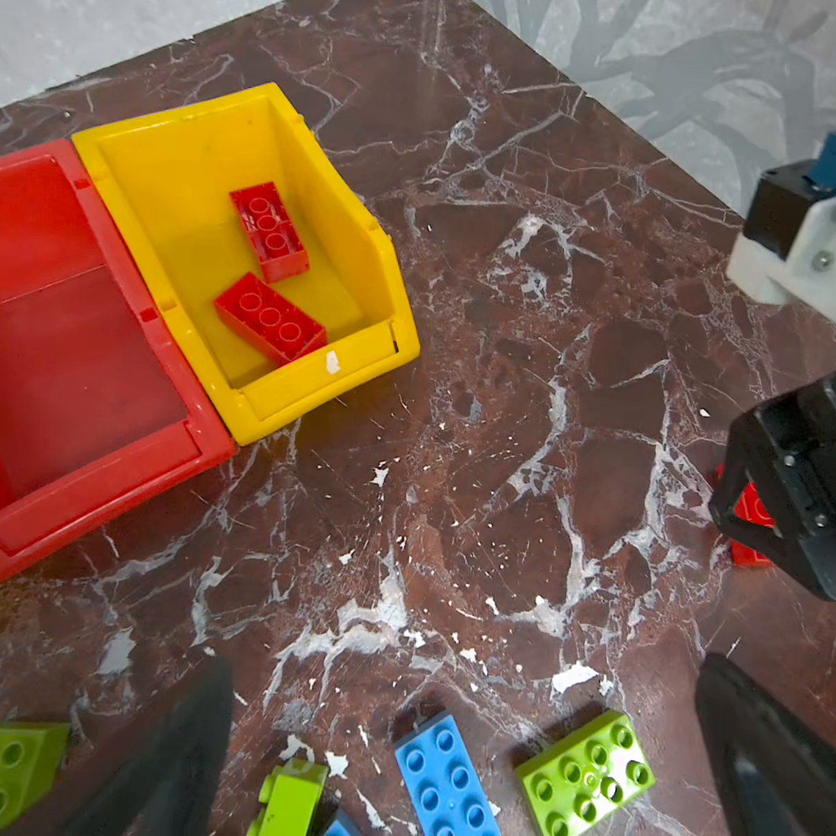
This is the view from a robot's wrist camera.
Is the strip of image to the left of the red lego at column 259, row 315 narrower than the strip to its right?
Yes
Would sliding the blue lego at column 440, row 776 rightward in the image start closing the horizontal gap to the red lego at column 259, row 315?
No
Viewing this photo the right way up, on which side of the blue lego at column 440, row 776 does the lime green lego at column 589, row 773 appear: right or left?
Right
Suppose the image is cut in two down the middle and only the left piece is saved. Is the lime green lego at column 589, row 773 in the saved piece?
No
